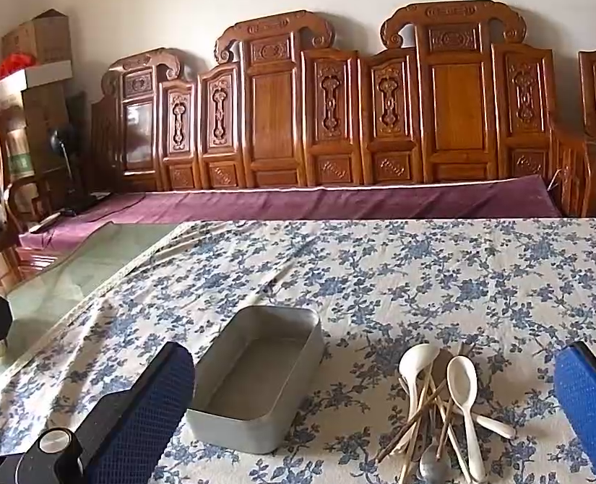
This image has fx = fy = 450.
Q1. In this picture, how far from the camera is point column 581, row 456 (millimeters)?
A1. about 336 mm

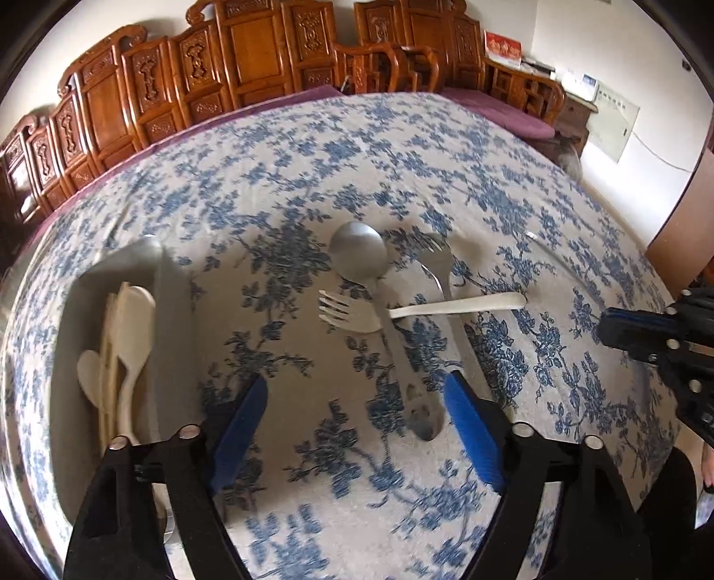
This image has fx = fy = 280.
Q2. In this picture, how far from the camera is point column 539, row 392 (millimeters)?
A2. about 151 mm

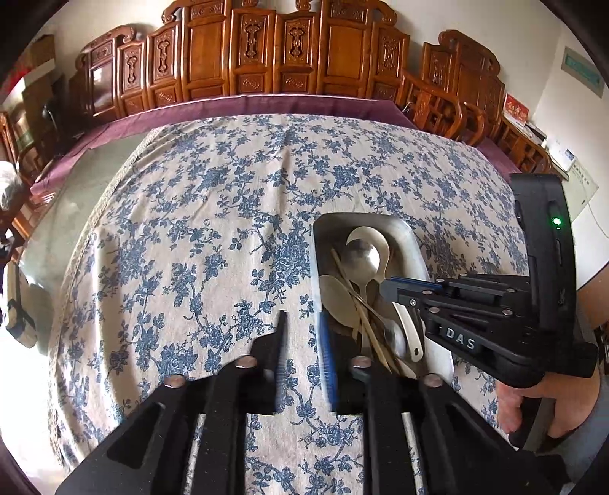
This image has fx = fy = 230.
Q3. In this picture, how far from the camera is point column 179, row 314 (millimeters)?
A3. about 235 mm

